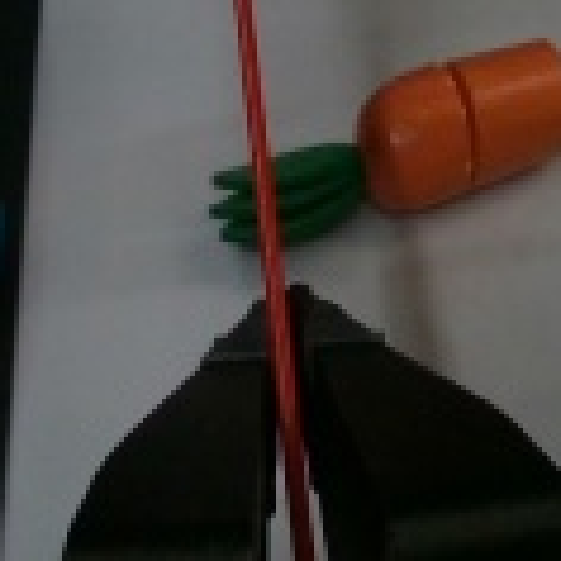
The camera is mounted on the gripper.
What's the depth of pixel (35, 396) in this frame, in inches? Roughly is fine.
Approximately 9 inches.
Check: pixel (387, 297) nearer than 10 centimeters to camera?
No.
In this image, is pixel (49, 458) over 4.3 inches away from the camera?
Yes.
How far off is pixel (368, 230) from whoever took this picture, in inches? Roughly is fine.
Approximately 10 inches.
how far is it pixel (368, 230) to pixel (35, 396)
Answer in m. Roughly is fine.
Approximately 0.12 meters.
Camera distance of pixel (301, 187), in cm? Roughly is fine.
Approximately 24 centimeters.
